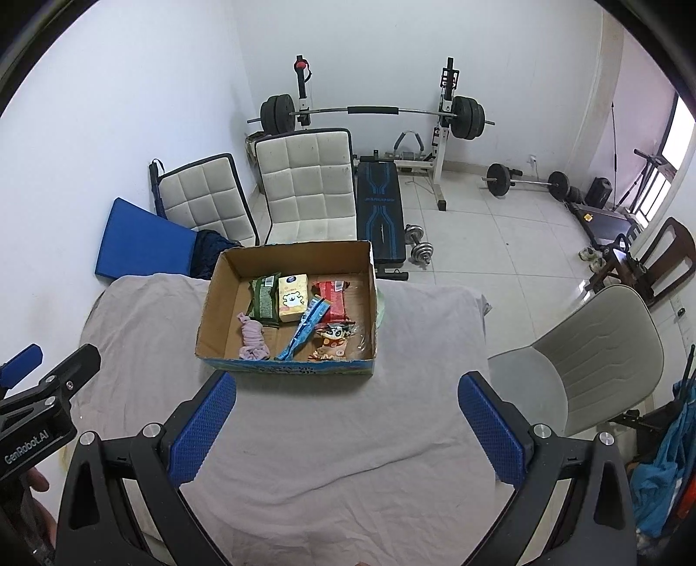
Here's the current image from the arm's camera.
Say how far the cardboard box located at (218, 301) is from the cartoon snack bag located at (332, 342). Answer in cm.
28.7 cm.
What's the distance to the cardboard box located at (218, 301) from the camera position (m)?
0.582 m.
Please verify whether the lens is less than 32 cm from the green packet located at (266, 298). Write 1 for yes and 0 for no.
0
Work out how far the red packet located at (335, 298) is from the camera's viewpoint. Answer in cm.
61.3 cm.
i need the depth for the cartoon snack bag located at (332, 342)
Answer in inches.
21.5 in.
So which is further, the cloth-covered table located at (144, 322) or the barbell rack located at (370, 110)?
The barbell rack.
